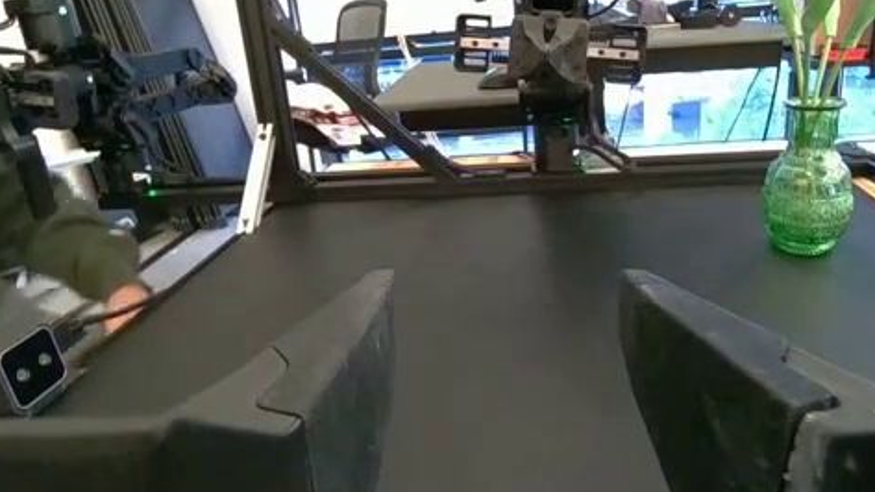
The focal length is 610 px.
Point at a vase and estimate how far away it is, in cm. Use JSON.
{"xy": [809, 176], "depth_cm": 52.6}
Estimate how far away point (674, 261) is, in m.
0.557
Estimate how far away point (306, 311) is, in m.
0.523
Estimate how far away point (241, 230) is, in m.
0.728
